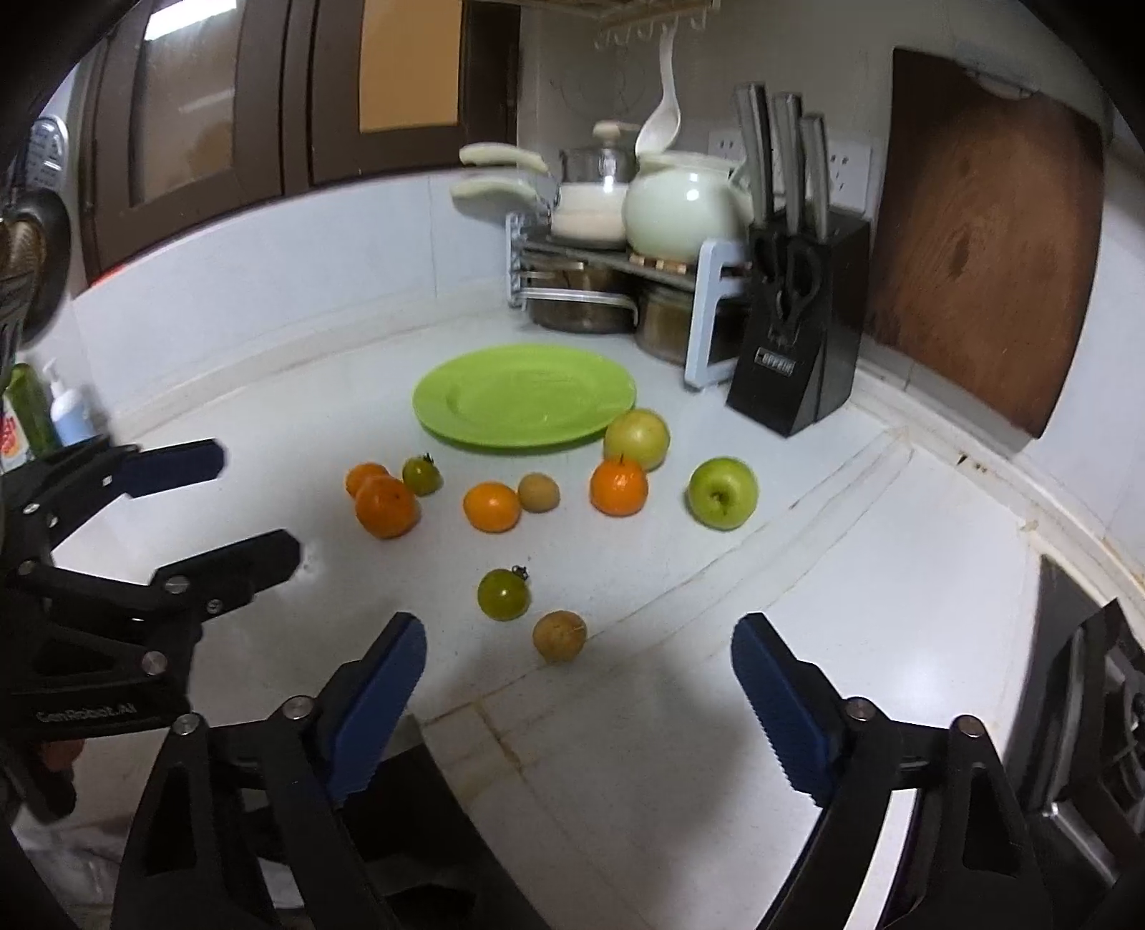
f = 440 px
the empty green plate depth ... 44.0 centimetres.
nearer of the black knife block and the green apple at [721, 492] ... The green apple.
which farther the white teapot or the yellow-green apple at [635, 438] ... The white teapot.
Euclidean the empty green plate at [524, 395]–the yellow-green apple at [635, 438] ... 16.1 centimetres.
